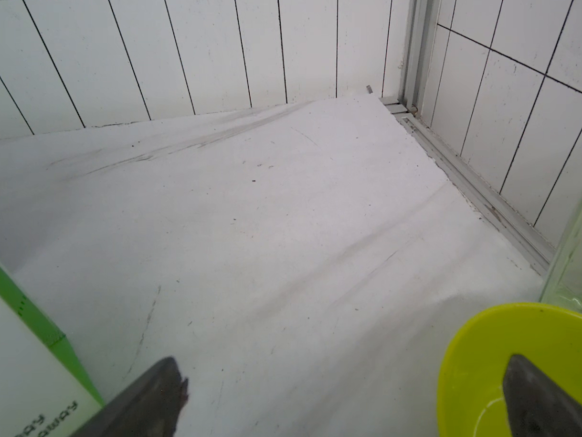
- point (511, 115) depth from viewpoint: 0.299m
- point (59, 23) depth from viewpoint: 0.374m
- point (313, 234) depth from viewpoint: 0.276m
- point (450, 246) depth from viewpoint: 0.251m
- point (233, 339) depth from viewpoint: 0.217m
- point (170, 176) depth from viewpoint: 0.351m
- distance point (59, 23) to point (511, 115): 0.494m
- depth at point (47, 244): 0.294m
